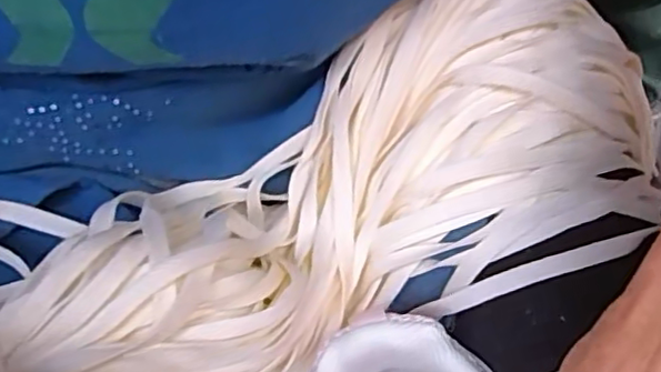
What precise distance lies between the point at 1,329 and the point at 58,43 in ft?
0.325

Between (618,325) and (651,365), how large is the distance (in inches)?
0.55

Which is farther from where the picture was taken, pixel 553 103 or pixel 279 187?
pixel 279 187

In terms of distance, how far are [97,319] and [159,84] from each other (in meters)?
0.095

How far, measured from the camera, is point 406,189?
0.283 meters

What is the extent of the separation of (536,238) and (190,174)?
156mm

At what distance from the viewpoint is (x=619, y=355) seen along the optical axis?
14.9 cm

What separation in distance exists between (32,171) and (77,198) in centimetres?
2.0

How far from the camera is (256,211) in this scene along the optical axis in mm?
316

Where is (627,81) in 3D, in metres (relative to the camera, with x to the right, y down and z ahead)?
(0.137, -0.048, 0.304)

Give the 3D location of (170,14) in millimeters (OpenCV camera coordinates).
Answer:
(-50, -53, 230)

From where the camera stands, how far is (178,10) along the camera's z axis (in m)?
0.229

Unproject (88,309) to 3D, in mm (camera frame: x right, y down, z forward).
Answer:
(-84, 44, 245)

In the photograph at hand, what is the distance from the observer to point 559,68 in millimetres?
278

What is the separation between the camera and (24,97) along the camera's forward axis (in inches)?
11.04

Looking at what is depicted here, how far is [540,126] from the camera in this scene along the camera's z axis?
273 mm

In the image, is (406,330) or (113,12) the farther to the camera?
(406,330)

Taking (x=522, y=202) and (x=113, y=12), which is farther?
(x=522, y=202)

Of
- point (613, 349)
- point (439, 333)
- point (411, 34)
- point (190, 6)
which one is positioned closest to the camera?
point (613, 349)

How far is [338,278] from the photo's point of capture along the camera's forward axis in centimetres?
28.9

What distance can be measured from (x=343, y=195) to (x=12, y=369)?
138 millimetres

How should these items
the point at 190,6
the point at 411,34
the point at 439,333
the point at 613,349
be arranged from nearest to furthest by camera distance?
the point at 613,349 → the point at 190,6 → the point at 439,333 → the point at 411,34

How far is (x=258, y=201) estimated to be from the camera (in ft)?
1.034
